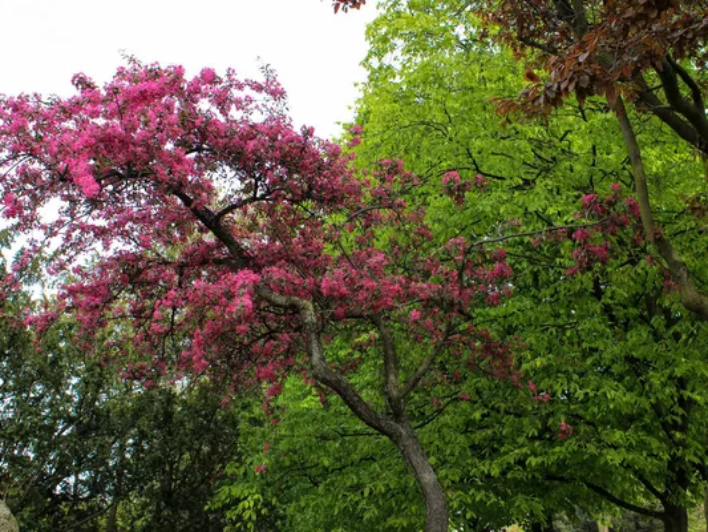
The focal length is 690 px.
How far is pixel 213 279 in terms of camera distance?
10393 millimetres

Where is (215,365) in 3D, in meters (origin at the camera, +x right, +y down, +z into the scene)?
(-2.10, 1.50, 10.59)

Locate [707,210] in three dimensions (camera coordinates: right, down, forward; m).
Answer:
(5.34, -0.83, 10.36)

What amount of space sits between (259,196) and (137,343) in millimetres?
3187

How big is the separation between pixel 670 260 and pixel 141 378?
829 cm

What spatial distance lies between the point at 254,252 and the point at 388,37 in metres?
9.18

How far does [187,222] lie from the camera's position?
10.0 meters

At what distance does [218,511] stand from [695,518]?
2616cm

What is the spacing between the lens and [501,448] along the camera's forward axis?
510 inches

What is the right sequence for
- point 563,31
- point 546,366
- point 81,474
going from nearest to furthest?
point 563,31 → point 546,366 → point 81,474

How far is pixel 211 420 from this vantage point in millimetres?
18996

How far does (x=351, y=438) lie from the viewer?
14.5m

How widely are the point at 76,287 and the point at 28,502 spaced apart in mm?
7969

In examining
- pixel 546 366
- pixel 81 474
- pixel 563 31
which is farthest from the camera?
pixel 81 474

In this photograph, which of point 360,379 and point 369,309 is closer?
point 369,309

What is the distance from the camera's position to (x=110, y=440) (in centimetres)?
1699

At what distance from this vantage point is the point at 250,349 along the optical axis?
10.7 metres

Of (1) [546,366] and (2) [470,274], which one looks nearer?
(2) [470,274]

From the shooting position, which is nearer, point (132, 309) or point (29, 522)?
point (132, 309)

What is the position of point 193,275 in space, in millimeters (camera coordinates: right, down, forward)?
(-2402, 149, 10431)

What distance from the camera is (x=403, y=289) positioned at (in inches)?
396

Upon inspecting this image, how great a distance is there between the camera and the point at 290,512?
14.7 m

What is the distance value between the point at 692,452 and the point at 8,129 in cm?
1211
